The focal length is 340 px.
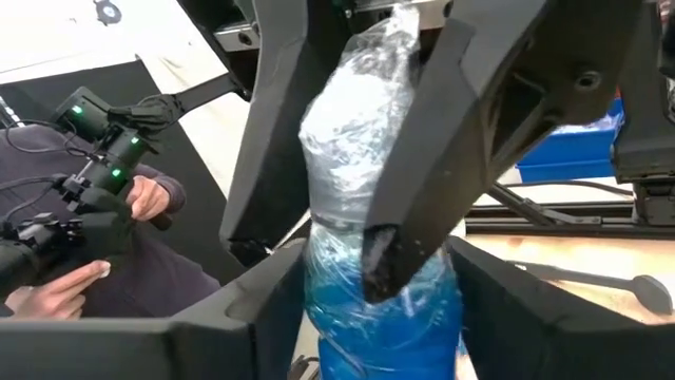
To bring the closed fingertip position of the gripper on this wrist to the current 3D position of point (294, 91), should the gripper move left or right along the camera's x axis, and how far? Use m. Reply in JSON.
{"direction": "left", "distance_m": 0.022}

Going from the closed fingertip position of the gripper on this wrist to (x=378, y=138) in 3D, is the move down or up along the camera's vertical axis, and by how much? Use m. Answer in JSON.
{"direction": "up", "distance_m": 0.030}

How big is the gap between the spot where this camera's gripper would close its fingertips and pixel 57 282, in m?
0.40

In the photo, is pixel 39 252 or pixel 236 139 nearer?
pixel 39 252

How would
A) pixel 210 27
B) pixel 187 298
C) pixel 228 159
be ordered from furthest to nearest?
pixel 228 159, pixel 187 298, pixel 210 27

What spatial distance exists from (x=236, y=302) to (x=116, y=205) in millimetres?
397

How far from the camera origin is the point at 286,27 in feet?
0.31

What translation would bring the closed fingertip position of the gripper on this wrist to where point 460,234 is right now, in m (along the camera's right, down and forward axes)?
(0.220, 0.064, 0.536)

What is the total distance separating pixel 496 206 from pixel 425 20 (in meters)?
0.66

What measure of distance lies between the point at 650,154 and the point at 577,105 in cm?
46.2

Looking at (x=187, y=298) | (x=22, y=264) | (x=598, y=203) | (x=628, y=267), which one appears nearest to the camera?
(x=22, y=264)

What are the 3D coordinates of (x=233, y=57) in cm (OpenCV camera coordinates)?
(-4.6, -5.8, 14.7)

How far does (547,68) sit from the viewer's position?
3.24 inches

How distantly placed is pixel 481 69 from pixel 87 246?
1.424ft

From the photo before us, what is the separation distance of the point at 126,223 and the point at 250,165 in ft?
1.26

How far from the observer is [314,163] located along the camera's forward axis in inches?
3.11

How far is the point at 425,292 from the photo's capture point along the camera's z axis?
8.0 cm

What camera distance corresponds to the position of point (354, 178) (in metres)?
0.07

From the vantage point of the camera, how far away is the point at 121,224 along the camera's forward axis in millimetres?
380

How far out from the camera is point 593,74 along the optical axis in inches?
3.18

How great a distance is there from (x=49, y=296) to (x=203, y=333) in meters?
0.42

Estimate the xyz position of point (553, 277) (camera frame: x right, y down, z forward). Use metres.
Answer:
(0.308, 0.123, 0.485)

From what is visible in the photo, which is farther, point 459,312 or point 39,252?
point 39,252

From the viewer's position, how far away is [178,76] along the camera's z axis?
212.3cm

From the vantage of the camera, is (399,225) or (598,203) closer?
(399,225)

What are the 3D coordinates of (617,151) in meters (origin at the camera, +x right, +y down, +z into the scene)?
(0.361, -0.052, 0.435)

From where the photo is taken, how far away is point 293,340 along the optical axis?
0.09 meters
